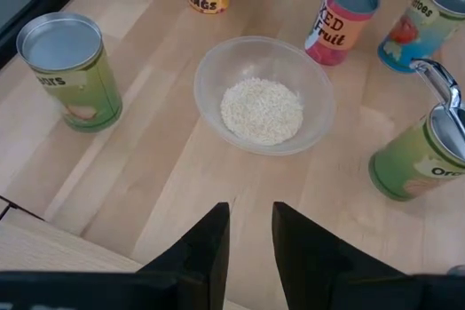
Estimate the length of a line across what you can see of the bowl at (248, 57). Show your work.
Physical size ≈ 15.5 cm
Edge pixels: (195, 81), (334, 109)
Apparent size = √((334 − 195)² + (109 − 81)²) = 142 px
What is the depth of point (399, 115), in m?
0.384
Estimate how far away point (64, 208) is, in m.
0.281
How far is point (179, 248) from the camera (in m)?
0.069
